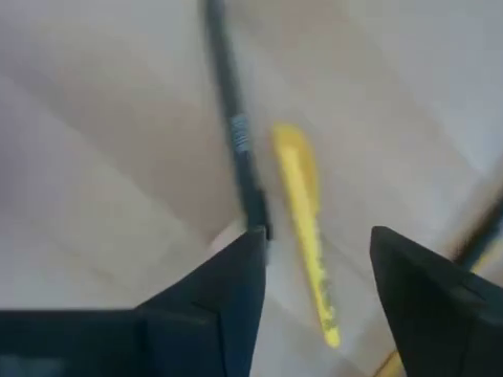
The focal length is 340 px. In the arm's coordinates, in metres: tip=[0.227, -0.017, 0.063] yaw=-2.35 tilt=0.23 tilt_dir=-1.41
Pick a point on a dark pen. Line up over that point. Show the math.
Dark pen: pixel (234, 132)
Where the gripper would land: (280, 198)
Error right in the picture ≈ -0.025 m
Error up in the picture ≈ 0.036 m
Picture right, in the arm's axes = (cos(yaw), sin(yaw)) = (cos(-2.35), sin(-2.35)) = (-0.703, -0.711)
Picture up, in the arm's axes = (-sin(yaw), cos(yaw)) = (0.711, -0.703)
Move = error right × picture right + error up × picture up = -0.025 × (-0.703, -0.711) + 0.036 × (0.711, -0.703) = (0.043, -0.008) m
Goal = tip + move = (0.227, -0.017) + (0.043, -0.008) = (0.270, -0.025) m
Length of the move = √(0.043² + (-0.008)²) = 0.044 m
Lined up to begin with (within 0.02 m)? 0.044 ≥ 0.02, so no
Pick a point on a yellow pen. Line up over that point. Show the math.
Yellow pen: pixel (304, 243)
Where the gripper would land: (280, 198)
Error right in the picture ≈ 0.013 m
Error up in the picture ≈ -0.026 m
Picture right, in the arm's axes = (cos(yaw), sin(yaw)) = (cos(-2.35), sin(-2.35)) = (-0.703, -0.711)
Picture up, in the arm's axes = (-sin(yaw), cos(yaw)) = (0.711, -0.703)
Move = error right × picture right + error up × picture up = 0.013 × (-0.703, -0.711) + (-0.026) × (0.711, -0.703) = (-0.028, 0.009) m
Goal = tip + move = (0.227, -0.017) + (-0.028, 0.009) = (0.199, -0.008) m
Length of the move = √((-0.028)² + 0.009²) = 0.029 m
Lined up to begin with (within 0.02 m)? 0.029 ≥ 0.02, so no
